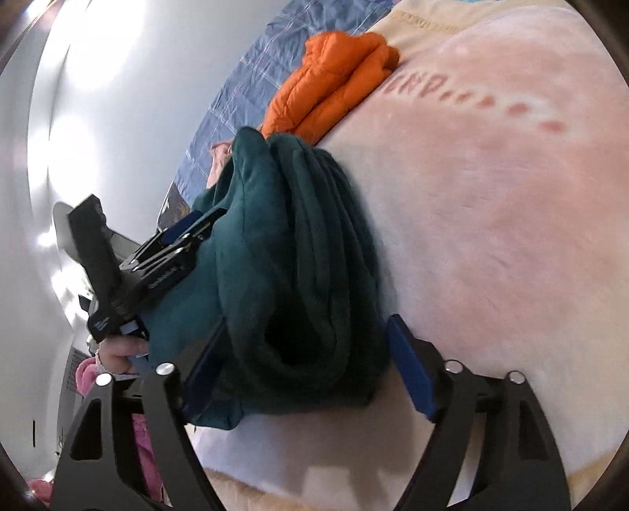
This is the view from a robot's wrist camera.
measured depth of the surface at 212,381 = 0.080 m
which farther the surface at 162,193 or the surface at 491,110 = the surface at 162,193
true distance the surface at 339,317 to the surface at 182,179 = 1.451 m
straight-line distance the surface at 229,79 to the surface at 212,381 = 1.272 m
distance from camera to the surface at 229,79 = 0.886 m
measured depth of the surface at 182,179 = 1.226 m
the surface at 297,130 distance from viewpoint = 0.288 m
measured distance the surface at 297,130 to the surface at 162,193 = 1.596 m
